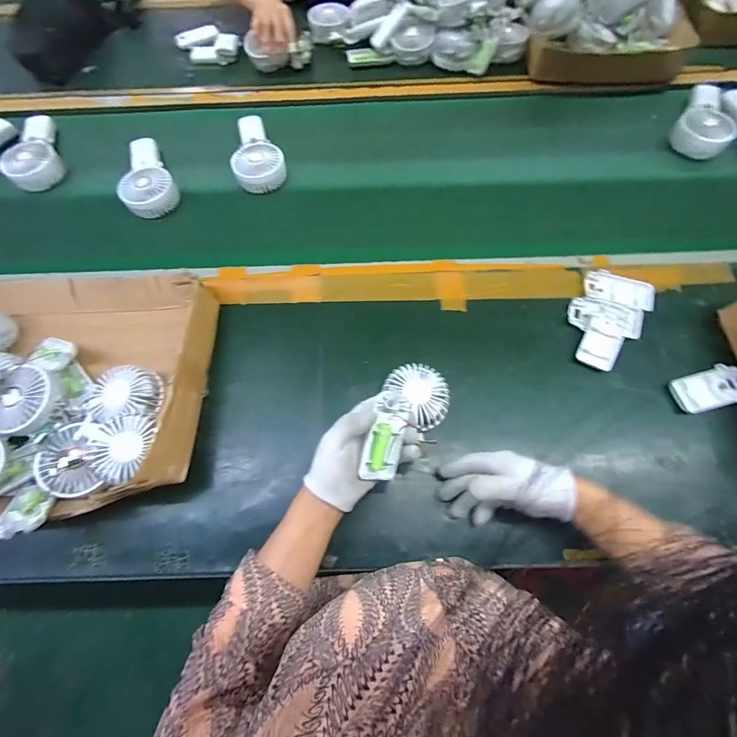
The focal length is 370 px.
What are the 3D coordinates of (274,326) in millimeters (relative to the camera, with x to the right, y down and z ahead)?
(-142, -63, 556)

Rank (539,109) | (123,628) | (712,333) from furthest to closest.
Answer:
(123,628), (539,109), (712,333)

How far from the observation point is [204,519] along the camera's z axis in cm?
46.3

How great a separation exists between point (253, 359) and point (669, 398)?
0.579 m

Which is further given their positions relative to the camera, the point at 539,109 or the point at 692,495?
the point at 539,109

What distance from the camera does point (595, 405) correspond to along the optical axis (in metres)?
0.496

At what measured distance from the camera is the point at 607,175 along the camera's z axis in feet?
2.521

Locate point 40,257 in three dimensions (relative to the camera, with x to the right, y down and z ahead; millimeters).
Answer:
(-628, -211, 703)

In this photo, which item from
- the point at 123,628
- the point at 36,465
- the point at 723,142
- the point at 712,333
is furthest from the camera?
the point at 123,628

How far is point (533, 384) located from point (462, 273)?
0.658ft

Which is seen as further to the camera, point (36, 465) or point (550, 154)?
point (550, 154)

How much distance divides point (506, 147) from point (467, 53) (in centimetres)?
19.2

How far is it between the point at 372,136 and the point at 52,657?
1.599m

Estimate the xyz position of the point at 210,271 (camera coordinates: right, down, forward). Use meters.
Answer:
(-0.249, -0.152, 0.578)

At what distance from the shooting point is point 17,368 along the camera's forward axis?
0.474 meters

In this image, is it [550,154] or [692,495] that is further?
[550,154]

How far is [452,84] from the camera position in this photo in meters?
0.762

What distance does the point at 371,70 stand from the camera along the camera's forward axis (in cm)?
78.4

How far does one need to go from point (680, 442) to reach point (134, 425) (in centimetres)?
68.8

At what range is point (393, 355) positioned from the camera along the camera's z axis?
53.5cm

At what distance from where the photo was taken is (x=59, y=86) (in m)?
0.758

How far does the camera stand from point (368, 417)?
378 mm

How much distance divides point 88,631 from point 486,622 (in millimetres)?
1340
